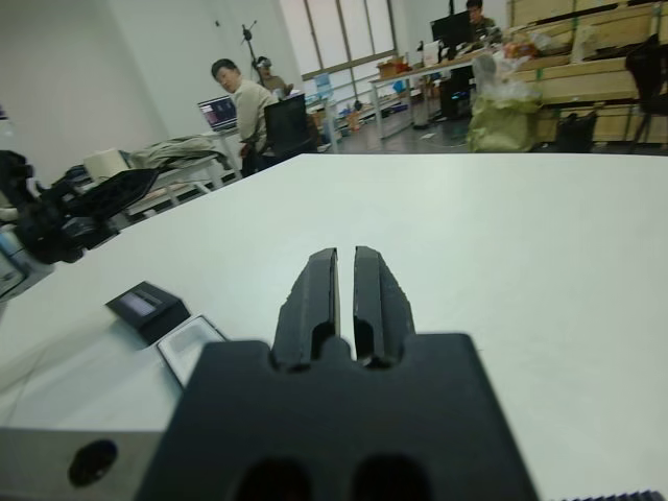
**How much distance separates the camera from point (89, 219)?**
About 0.30 meters.

**How far off is point (454, 106) from point (224, 40)?**
About 2.73 meters.

**Which is farther away in this picture, point (475, 309) or point (327, 105)?**
Point (327, 105).

**Could you estimate how far point (454, 106) is from the camera?**
About 3.71 meters.

**Let me know the depth of point (224, 40).**
About 3.41 meters.

**Point (471, 136) — depth?**
About 2.30 meters.

